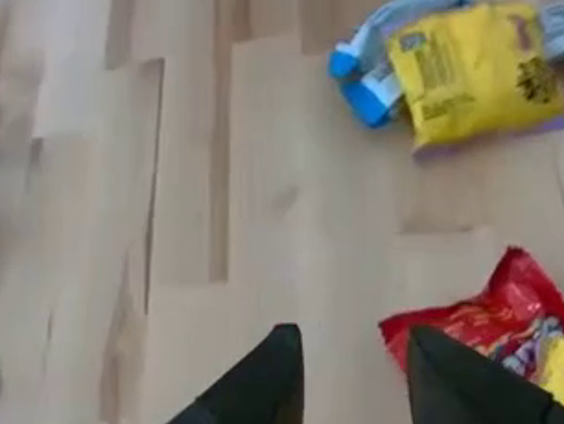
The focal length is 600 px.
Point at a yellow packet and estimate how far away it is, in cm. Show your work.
Pixel: (478, 82)
Edge pixels: (405, 93), (543, 53)
Apparent size = √((543 - 405)² + (93 - 53)²) = 144 px
True size ≈ 6.8 cm
Distance from the camera = focal length × true size / apparent size = 600 × 6.8 / 144 = 28.3 cm
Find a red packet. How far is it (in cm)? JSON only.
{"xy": [504, 321], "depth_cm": 24.8}
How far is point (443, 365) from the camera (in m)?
0.087
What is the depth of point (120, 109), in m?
0.366
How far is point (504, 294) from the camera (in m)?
0.254
